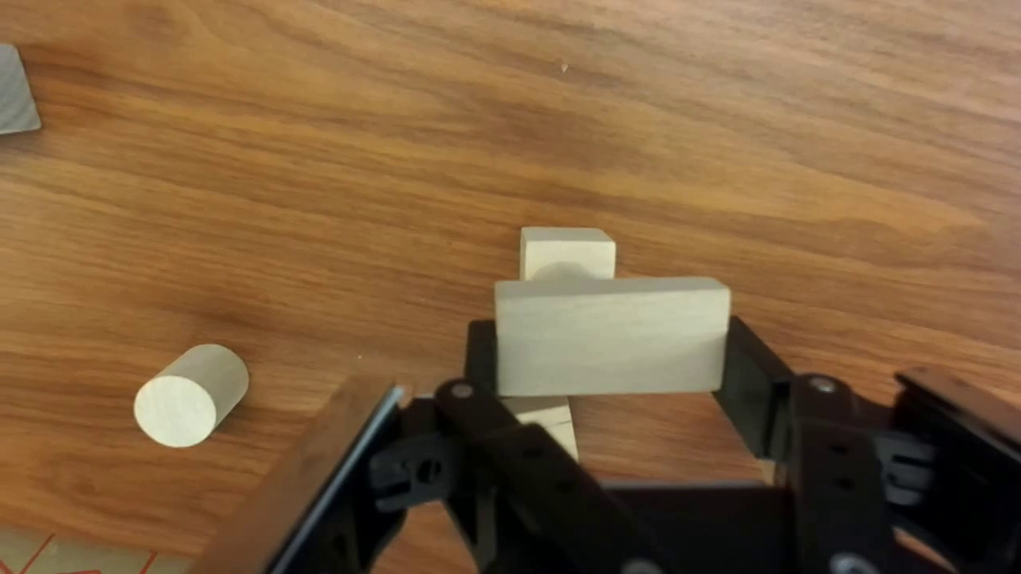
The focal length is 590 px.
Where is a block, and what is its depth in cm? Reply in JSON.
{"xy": [622, 336], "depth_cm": 15.1}
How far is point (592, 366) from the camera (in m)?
0.153
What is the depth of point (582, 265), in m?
0.197
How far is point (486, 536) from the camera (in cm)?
10.4
